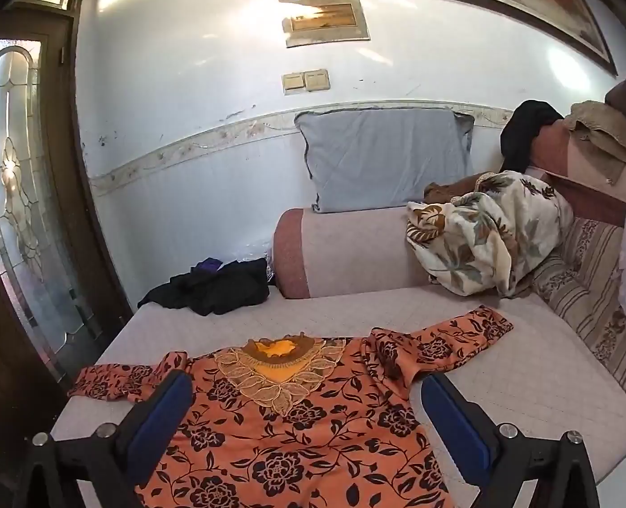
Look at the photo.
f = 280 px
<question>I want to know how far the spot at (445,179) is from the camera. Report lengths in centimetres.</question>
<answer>86.2</answer>
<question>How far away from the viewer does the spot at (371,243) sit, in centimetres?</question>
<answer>79.9</answer>
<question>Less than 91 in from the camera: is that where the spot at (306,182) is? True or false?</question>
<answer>true</answer>
